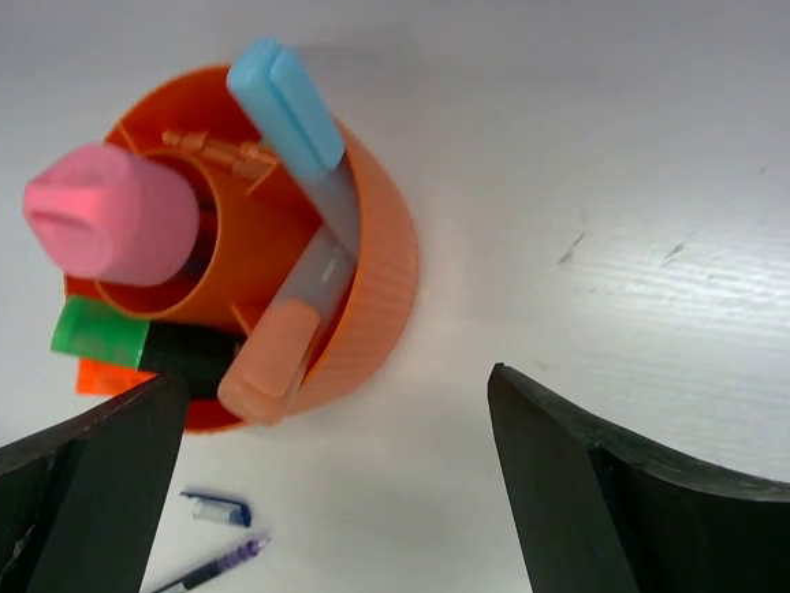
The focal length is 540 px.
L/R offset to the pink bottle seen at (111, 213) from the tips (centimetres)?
6.7 cm left

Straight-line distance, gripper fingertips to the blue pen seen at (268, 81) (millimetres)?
91 mm

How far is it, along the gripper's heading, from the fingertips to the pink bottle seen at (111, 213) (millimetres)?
43 mm

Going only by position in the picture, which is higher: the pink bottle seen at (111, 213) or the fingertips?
the pink bottle seen at (111, 213)

